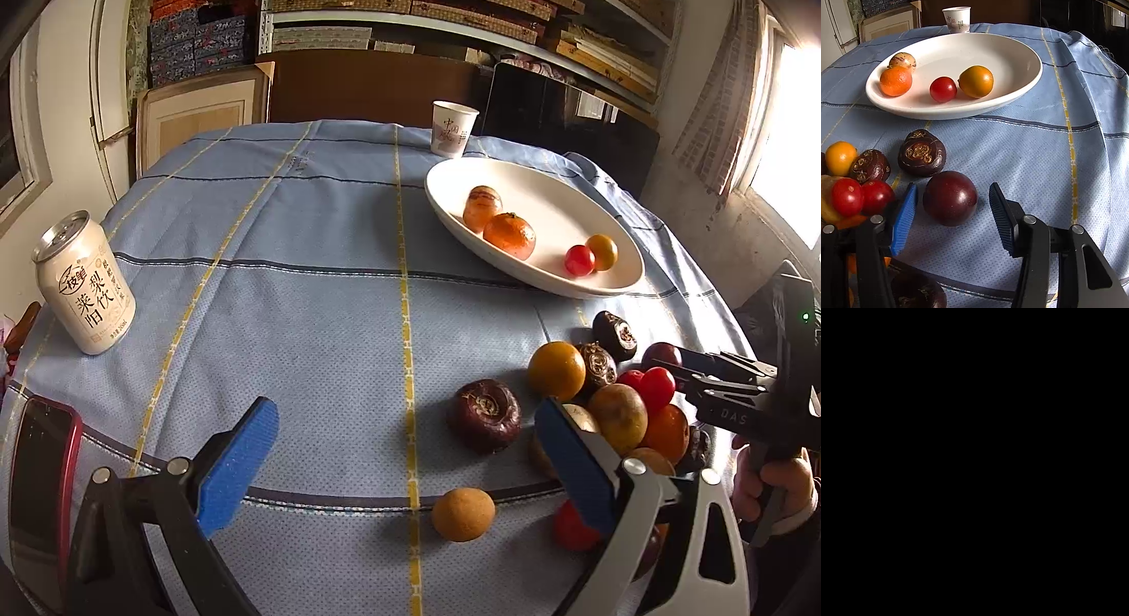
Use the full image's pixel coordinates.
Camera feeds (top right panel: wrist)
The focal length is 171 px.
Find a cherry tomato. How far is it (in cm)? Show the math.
Location: (942, 89)
Endpoints: (931, 96), (955, 83)
Apparent span = sqrt((955 - 931)^2 + (96 - 83)^2) = 27 px
Real span ≈ 3.0 cm
Distance = focal length * real span / apparent span = 171 * 3.0 / 27 = 19.0 cm
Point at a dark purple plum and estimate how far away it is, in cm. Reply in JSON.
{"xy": [950, 197], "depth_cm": 10.4}
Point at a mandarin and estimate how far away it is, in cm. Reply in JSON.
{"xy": [895, 81], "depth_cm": 19.9}
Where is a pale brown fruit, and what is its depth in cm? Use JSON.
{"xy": [902, 60], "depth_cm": 22.3}
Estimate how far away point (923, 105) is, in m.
0.201
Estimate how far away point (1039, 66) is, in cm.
18.1
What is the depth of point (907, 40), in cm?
45.1
